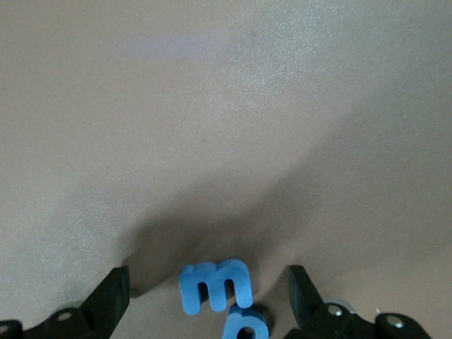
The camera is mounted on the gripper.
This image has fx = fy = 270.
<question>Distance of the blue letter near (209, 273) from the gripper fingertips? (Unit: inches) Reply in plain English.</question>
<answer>The straight-line distance between the gripper tips and the blue letter near (209, 273) is 0.9 in.</answer>
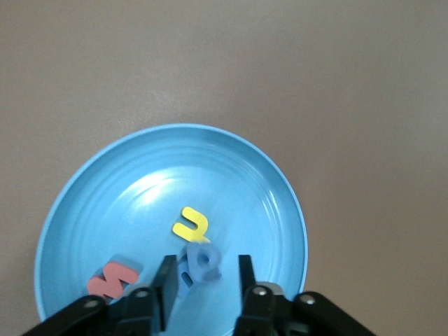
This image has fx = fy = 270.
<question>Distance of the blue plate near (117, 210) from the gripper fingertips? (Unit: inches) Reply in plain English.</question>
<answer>The straight-line distance between the gripper tips and the blue plate near (117, 210) is 3.4 in.</answer>
